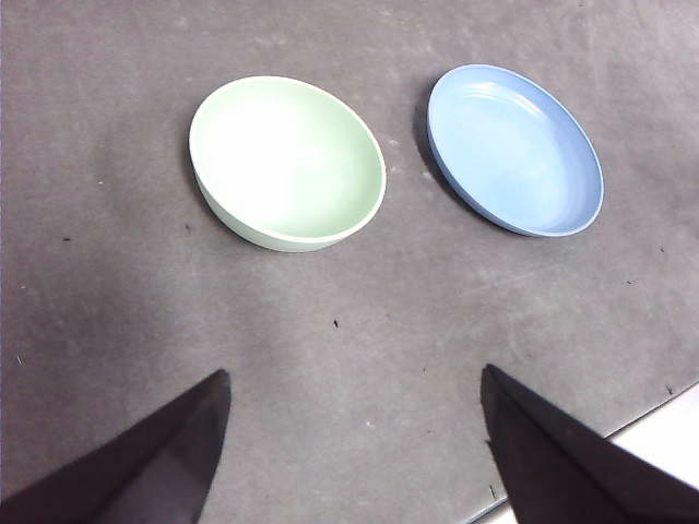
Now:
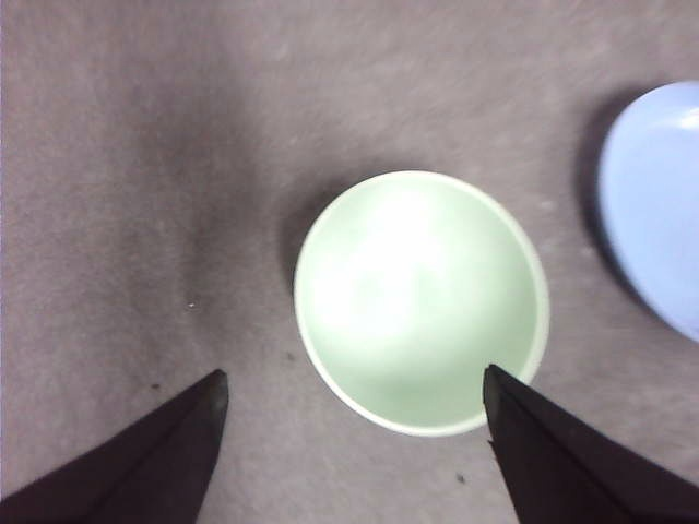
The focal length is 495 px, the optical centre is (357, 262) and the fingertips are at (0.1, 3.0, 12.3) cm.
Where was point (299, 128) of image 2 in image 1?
[195, 72]
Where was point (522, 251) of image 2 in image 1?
[370, 140]
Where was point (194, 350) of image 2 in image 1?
[103, 216]
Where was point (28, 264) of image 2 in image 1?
out of view
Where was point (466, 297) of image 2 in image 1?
[333, 186]
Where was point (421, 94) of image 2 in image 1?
[292, 61]
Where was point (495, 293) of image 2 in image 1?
[353, 177]
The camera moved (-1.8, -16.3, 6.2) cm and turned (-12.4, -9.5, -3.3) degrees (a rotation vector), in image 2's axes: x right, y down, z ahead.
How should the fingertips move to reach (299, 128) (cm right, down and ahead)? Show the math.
Match in image 1: (195, 72)
Lens distortion: small
Without the rotation = (195, 72) rotated by (12.4, 9.5, 3.3) degrees = (284, -61)
Disparity in y = -61 - 128 = -189 px
Pixels from centre = -61 - 262 = -323 px
Depth = (focal length * move down - pixels from centre * move ahead) / disparity = (495 * (-16.3) - (-323) * 6.2) / (-189) = (-8068.5 - (-2002.6)) / (-189) = -6065.9 / (-189) = 32.1 cm
Right of the camera = (x - centre x) * depth / focal length = (299 - 357) * 32.1 / 495 = -3.8 cm
Down from the camera = (y - centre y) * depth / focal length = (128 - 262) * 32.1 / 495 = -8.7 cm
From the fingertips = (right, down, depth) - fingertips = (-3.8, -8.7, 32.1) - (0.1, 3.0, 12.3) = (-3.9, -11.7, 19.8) cm
Between the fingers? no
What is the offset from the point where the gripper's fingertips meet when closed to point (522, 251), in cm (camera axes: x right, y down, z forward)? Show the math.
Match in image 1: (370, 140)
Lens distortion: small
Without the rotation = (370, 140) rotated by (12.4, 9.5, 3.3) degrees = (469, 17)
Disparity in y = 17 - 251 = -234 px
Pixels from centre = 17 - 262 = -245 px
Depth = (focal length * move down - pixels from centre * move ahead) / disparity = (495 * (-16.3) - (-245) * 6.2) / (-234) = (-8068.5 - (-1519)) / (-234) = -6549.5 / (-234) = 28.0 cm
Right of the camera = (x - centre x) * depth / focal length = (522 - 357) * 28.0 / 495 = 9.3 cm
Down from the camera = (y - centre y) * depth / focal length = (251 - 262) * 28.0 / 495 = -0.6 cm
From the fingertips = (right, down, depth) - fingertips = (9.3, -0.6, 28.0) - (0.1, 3.0, 12.3) = (9.2, -3.6, 15.7) cm
Between the fingers? no
